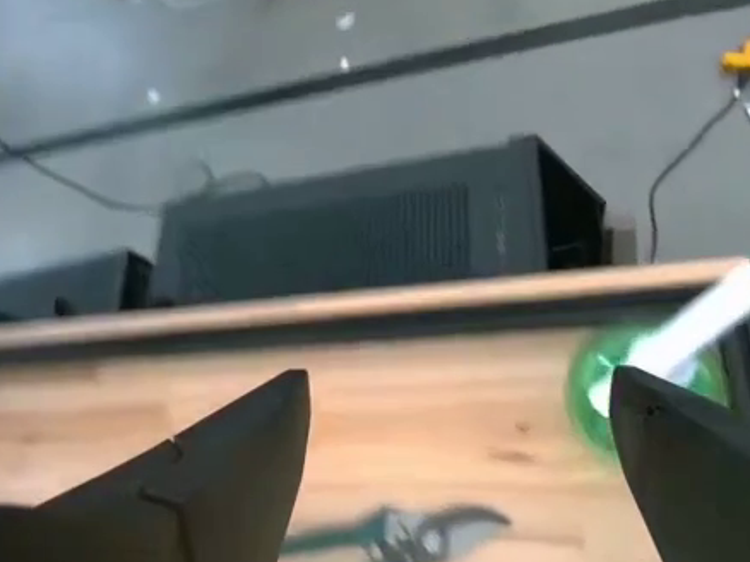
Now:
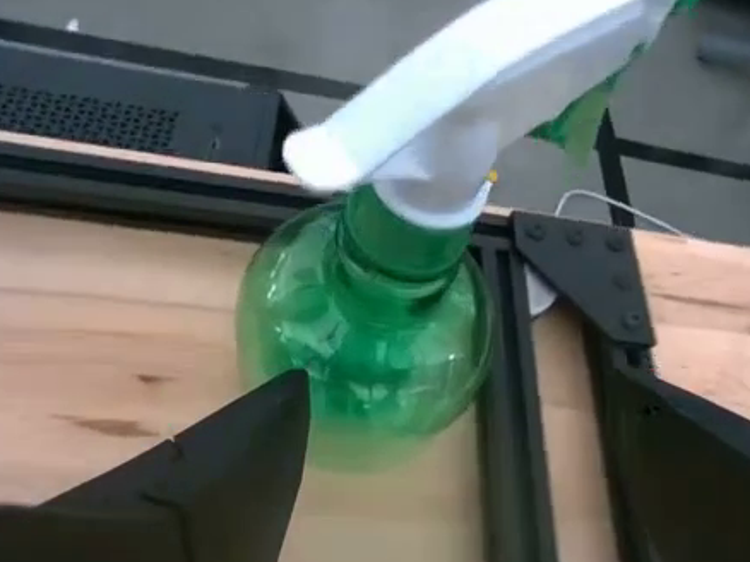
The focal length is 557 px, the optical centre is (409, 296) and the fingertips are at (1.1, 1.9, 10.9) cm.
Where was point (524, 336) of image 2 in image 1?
out of view
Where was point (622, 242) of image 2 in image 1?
out of view
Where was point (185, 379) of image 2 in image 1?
[540, 425]
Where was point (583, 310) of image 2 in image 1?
out of view
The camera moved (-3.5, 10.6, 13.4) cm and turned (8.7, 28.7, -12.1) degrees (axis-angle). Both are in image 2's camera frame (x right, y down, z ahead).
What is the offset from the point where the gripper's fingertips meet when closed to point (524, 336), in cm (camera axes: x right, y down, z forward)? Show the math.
Match in image 1: out of view, so can't triangulate
Depth ≈ 22.7 cm
Right of the camera = (x − centre x) × depth ÷ focal length = (524 − 409) × 22.7 ÷ 557 = 4.7 cm
Down from the camera = (y − centre y) × depth ÷ focal length = (336 − 296) × 22.7 ÷ 557 = 1.6 cm
From the fingertips = (right, down, depth) − fingertips = (4.7, 1.6, 22.7) − (1.1, 1.9, 10.9) = (3.6, -0.3, 11.8) cm
If I closed now, would that point be between the fingertips? no
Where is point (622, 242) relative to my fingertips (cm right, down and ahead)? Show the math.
Match in image 1: out of view, so can't triangulate
Depth ≈ 25.7 cm
Right of the camera = (x − centre x) × depth ÷ focal length = (622 − 409) × 25.7 ÷ 557 = 9.8 cm
Down from the camera = (y − centre y) × depth ÷ focal length = (242 − 296) × 25.7 ÷ 557 = -2.5 cm
From the fingertips = (right, down, depth) − fingertips = (9.8, -2.5, 25.7) − (1.1, 1.9, 10.9) = (8.7, -4.4, 14.8) cm
If I closed now, would that point be between the fingertips? no
